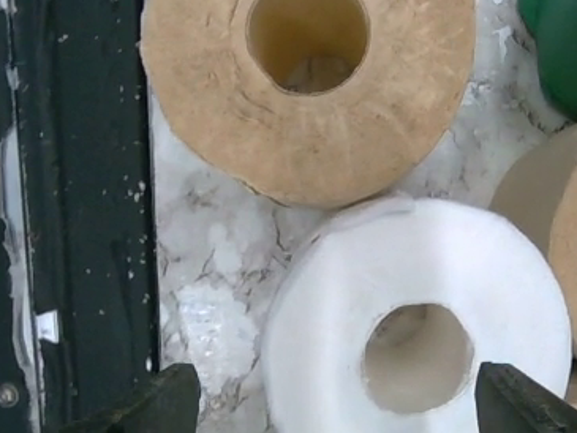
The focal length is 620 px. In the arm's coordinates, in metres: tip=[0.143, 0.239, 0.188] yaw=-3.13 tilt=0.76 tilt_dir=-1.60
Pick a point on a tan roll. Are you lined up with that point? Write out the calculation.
Tan roll: at (307, 40)
Spot straight below the gripper: (334, 328)
Gap right in the image: about -0.011 m
Gap up in the image: about 0.113 m
Image right, in the arm's axes = (cos(yaw), sin(yaw)) = (cos(-3.13), sin(-3.13)) = (-1.000, -0.012)
Image up, in the arm's axes = (-sin(yaw), cos(yaw)) = (0.012, -1.000)
Move = gap right * image right + gap up * image up = -0.011 * (-1.000, -0.012) + 0.113 * (0.012, -1.000) = (0.012, -0.113) m
Target = tip + move = (0.143, 0.239) + (0.012, -0.113) = (0.155, 0.126) m
Length of the move = sqrt(0.012^2 + (-0.113)^2) = 0.114 m
Lined up (within 0.02 m)? 0.114 >= 0.02, so no
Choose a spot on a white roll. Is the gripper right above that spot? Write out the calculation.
White roll: at (410, 293)
Spot straight below the gripper: (334, 328)
Gap right in the image: about 0.025 m
Gap up in the image: about 0.012 m
Image right, in the arm's axes = (cos(yaw), sin(yaw)) = (cos(-3.13), sin(-3.13)) = (-1.000, -0.012)
Image up, in the arm's axes = (-sin(yaw), cos(yaw)) = (0.012, -1.000)
Move = gap right * image right + gap up * image up = 0.025 * (-1.000, -0.012) + 0.012 * (0.012, -1.000) = (-0.025, -0.012) m
Target = tip + move = (0.143, 0.239) + (-0.025, -0.012) = (0.118, 0.227) m
Length of the move = sqrt((-0.025)^2 + (-0.012)^2) = 0.028 m
Lined up (within 0.02 m)? 0.028 >= 0.02, so no
